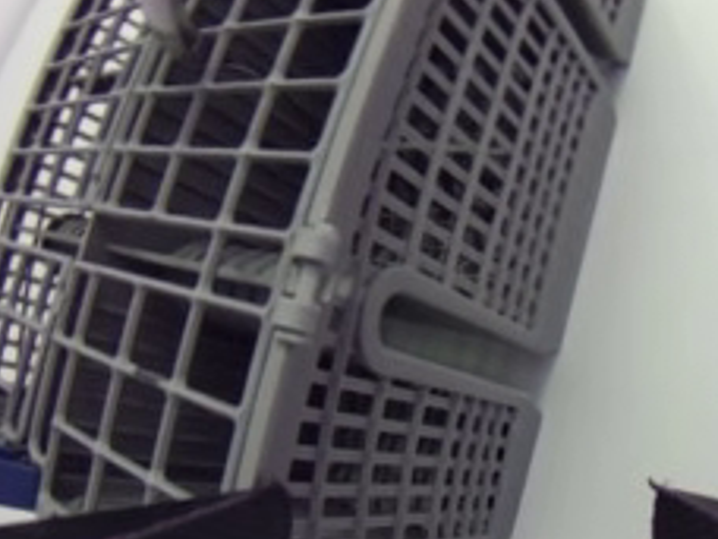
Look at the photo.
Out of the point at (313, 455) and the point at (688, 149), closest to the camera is the point at (313, 455).
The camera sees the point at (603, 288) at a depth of 208 mm.
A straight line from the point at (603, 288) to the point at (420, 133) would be 93 mm long.
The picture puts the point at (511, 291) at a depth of 185 mm.
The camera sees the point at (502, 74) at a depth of 165 mm.
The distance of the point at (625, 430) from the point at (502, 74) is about 106 mm.
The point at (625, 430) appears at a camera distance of 191 mm.
